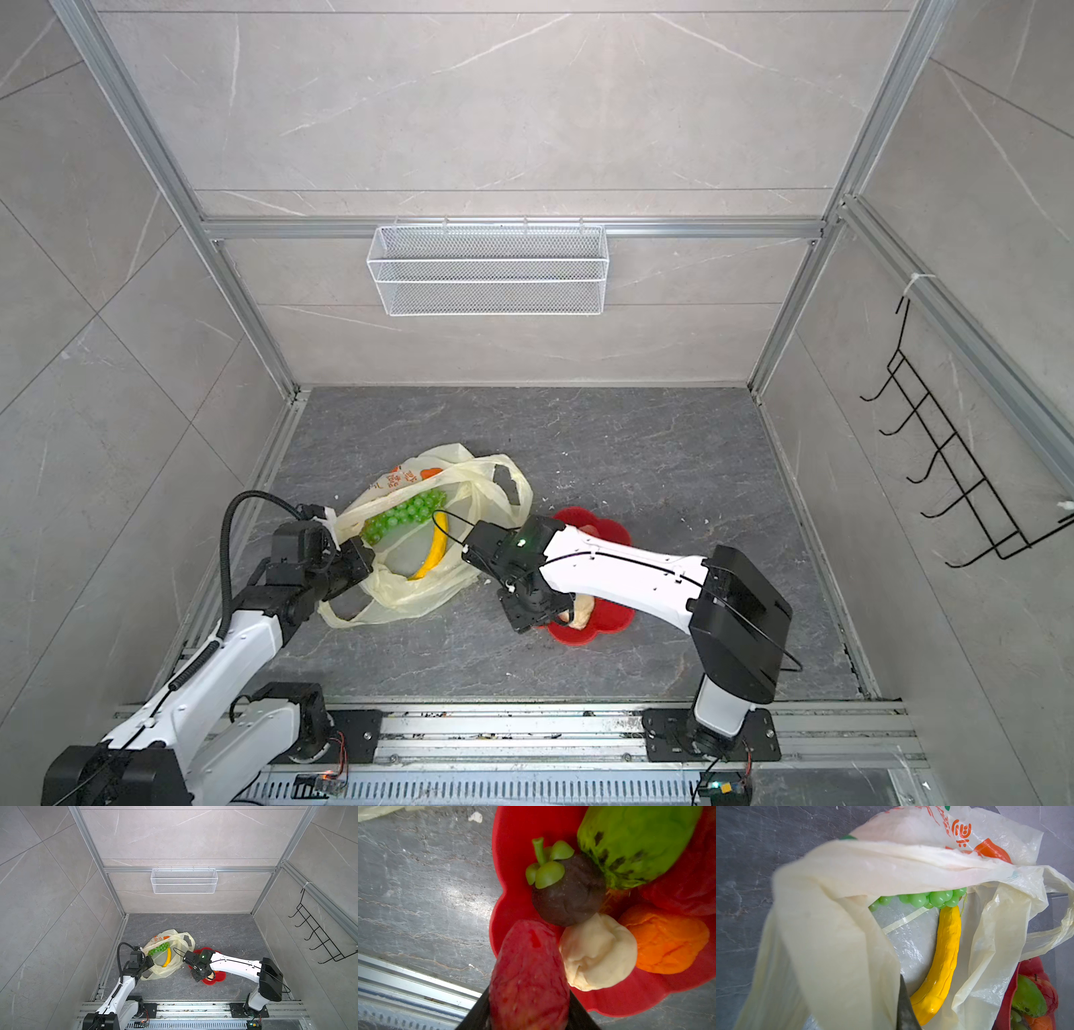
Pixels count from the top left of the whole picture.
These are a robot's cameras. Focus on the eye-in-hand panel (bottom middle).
The Euclidean distance from the gripper fingertips to the red plate seen at (513, 864) is 9cm.
